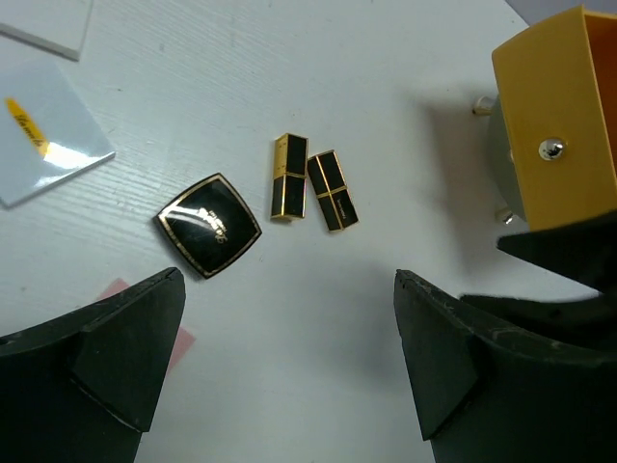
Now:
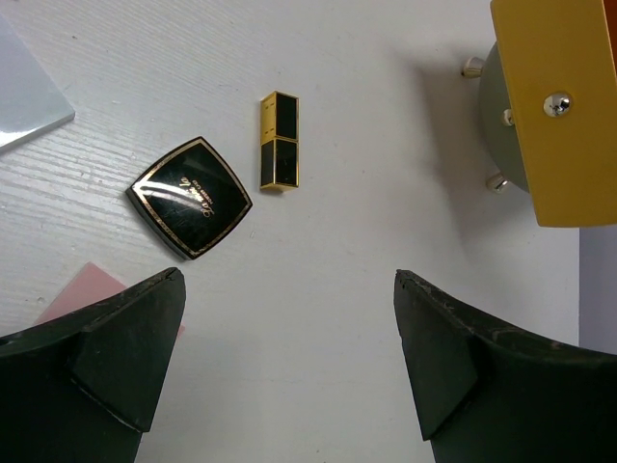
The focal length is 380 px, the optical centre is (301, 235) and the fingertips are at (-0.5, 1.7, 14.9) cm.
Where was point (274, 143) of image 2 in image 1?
[284, 178]
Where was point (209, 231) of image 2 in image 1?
[222, 255]
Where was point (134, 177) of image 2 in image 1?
[161, 206]
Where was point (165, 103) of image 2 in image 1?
[191, 143]
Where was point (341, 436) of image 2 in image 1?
[338, 449]
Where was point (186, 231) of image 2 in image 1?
[202, 254]
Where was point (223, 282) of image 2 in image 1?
[232, 300]
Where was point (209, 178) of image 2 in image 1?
[224, 209]
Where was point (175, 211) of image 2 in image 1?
[193, 237]
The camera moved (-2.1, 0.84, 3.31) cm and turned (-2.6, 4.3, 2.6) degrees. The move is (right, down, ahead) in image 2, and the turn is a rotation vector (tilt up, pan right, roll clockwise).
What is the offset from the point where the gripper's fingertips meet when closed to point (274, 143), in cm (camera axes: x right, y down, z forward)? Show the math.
In image 1: (284, 178)
Lens distortion: small
Without the rotation = (284, 178) rotated by (2.6, -4.3, -2.6) degrees = (252, 161)
Shift in x = 252 - 274 = -22 px
Pixels from centre = 252 - 301 = -49 px
Depth = (focal length × move right - pixels from centre × move ahead) / shift = (380 × (-2.1) - (-49) × 3.31) / (-22) = (-798 - (-162.19)) / (-22) = -635.81 / (-22) = 28.9 cm
Right of the camera = (x - centre x) × depth / focal length = (274 - 301) × 28.9 / 380 = -2.1 cm
Down from the camera = (y - centre y) × depth / focal length = (143 - 235) × 28.9 / 380 = -7.0 cm
From the fingertips = (right, down, depth) - fingertips = (-2.1, -7.0, 28.9) - (-0.5, 1.7, 14.9) = (-1.6, -8.7, 14.0) cm
If I closed now, would that point be between the fingertips? no
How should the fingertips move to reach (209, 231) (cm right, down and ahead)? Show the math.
In image 1: (222, 255)
Lens distortion: small
Without the rotation = (222, 255) rotated by (2.6, -4.3, -2.6) degrees = (192, 242)
Shift in x = 192 - 209 = -17 px
Pixels from centre = 192 - 301 = -109 px
Depth = (focal length × move right - pixels from centre × move ahead) / shift = (380 × (-2.1) - (-109) × 3.31) / (-17) = (-798 - (-360.79)) / (-17) = -437.21 / (-17) = 25.7 cm
Right of the camera = (x - centre x) × depth / focal length = (209 - 301) × 25.7 / 380 = -6.2 cm
Down from the camera = (y - centre y) × depth / focal length = (231 - 235) × 25.7 / 380 = -0.3 cm
From the fingertips = (right, down, depth) - fingertips = (-6.2, -0.3, 25.7) - (-0.5, 1.7, 14.9) = (-5.7, -2.0, 10.8) cm
If I closed now, would that point be between the fingertips? no
